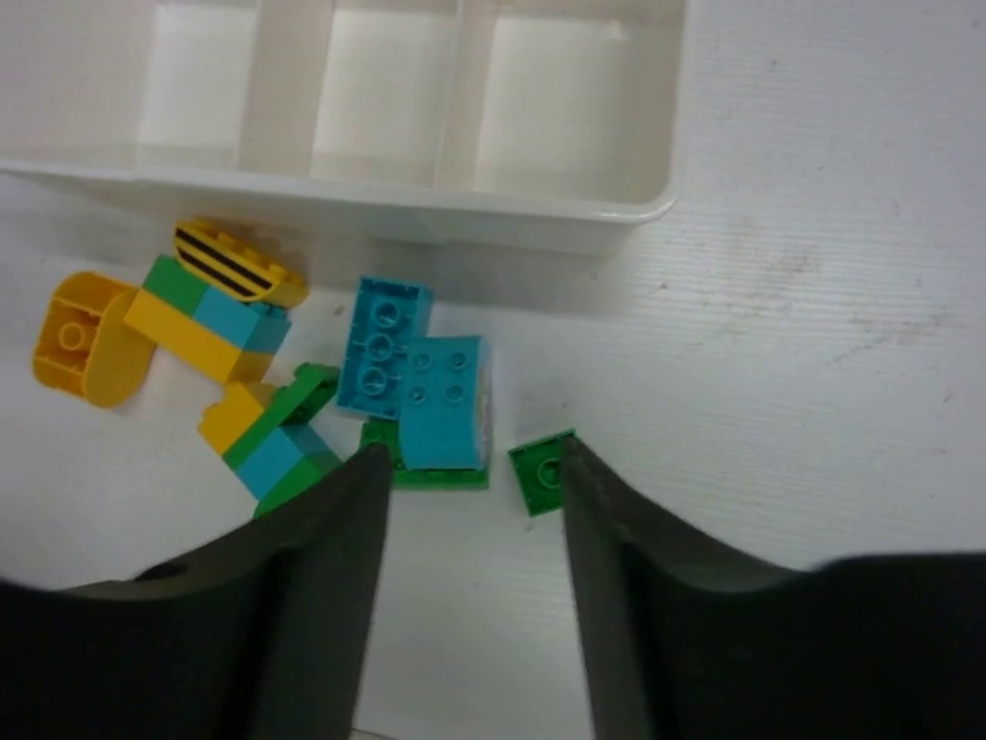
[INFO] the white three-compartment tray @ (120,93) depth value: 0.318 metres
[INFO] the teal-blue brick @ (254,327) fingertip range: 0.182 metres
